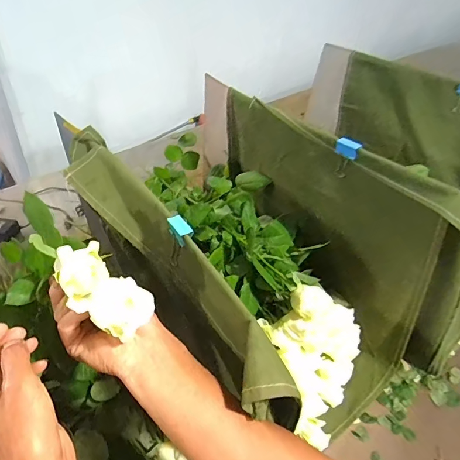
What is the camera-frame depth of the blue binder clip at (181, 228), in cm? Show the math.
Opposite edges: (168, 217), (184, 245)
Real span across the line of sight ~ 3.5 cm
Span in pixels = sqrt((184 - 168)**2 + (245 - 217)**2) = 32 px
Focal length ~ 390 px
Distance = focal length * real span / span in pixels = 390 * 3.5 / 32 = 42.7 cm
